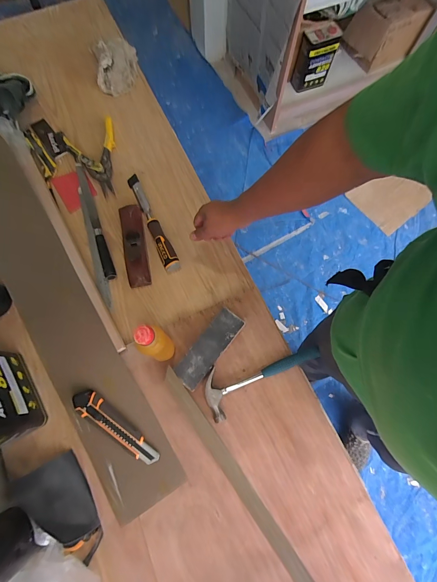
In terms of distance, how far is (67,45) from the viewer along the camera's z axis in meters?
0.872

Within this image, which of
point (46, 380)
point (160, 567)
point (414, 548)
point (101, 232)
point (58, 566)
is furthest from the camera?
point (414, 548)

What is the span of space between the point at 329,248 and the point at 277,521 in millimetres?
1137

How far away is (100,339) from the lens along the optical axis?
611 mm

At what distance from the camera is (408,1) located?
1.314m

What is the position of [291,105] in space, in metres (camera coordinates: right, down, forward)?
(0.362, -0.922, 1.467)

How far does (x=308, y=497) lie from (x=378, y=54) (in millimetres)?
1855

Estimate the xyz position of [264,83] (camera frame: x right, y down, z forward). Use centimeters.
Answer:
(21.0, -95.6, 136.2)

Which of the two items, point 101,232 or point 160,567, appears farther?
point 101,232

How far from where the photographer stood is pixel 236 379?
0.599 meters

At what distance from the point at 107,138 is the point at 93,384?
1.984 ft

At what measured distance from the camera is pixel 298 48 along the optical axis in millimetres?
1324

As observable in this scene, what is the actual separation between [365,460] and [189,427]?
0.872 m

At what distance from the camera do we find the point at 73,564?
1.532 feet

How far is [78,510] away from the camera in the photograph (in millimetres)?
507

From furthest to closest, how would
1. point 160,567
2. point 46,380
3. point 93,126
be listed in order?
point 93,126
point 46,380
point 160,567

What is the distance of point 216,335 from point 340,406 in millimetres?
787

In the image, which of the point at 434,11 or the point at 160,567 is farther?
the point at 434,11

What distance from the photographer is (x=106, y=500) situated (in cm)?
53.1

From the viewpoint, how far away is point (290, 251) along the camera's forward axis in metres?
1.370

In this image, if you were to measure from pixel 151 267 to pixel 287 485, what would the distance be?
51.8cm

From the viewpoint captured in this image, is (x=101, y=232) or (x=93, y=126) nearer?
(x=101, y=232)

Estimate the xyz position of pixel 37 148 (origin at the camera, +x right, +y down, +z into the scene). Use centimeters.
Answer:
(-46.4, -36.5, 75.6)
